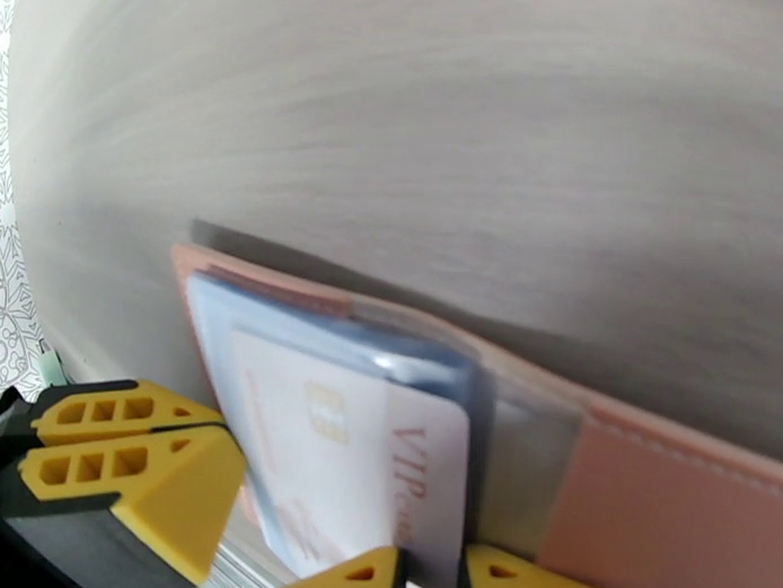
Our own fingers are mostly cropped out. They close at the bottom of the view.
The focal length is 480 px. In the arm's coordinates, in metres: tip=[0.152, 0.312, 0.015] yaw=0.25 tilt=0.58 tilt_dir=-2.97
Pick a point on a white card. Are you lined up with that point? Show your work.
White card: pixel (341, 467)
Where the gripper would land: (450, 567)
Error right in the picture ≈ -0.023 m
Error up in the picture ≈ 0.020 m
Picture right, in the arm's axes = (cos(yaw), sin(yaw)) = (cos(0.25), sin(0.25)) = (0.969, 0.247)
Picture up, in the arm's axes = (-sin(yaw), cos(yaw)) = (-0.247, 0.969)
Move = error right × picture right + error up × picture up = -0.023 × (0.969, 0.247) + 0.020 × (-0.247, 0.969) = (-0.027, 0.014) m
Goal = tip + move = (0.152, 0.312) + (-0.027, 0.014) = (0.125, 0.326) m
Distance to move = √((-0.027)² + 0.014²) = 0.030 m
Lined up (within 0.02 m)? 0.030 ≥ 0.02, so no
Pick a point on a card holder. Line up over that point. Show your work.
Card holder: pixel (689, 489)
Where the gripper would land: (450, 567)
Error right in the picture ≈ 0.039 m
Error up in the picture ≈ 0.039 m
Picture right, in the arm's axes = (cos(yaw), sin(yaw)) = (cos(0.25), sin(0.25)) = (0.969, 0.247)
Picture up, in the arm's axes = (-sin(yaw), cos(yaw)) = (-0.247, 0.969)
Move = error right × picture right + error up × picture up = 0.039 × (0.969, 0.247) + 0.039 × (-0.247, 0.969) = (0.028, 0.047) m
Goal = tip + move = (0.152, 0.312) + (0.028, 0.047) = (0.180, 0.359) m
Distance to move = √(0.028² + 0.047²) = 0.055 m
Lined up to begin with (within 0.02 m)? 0.055 ≥ 0.02, so no
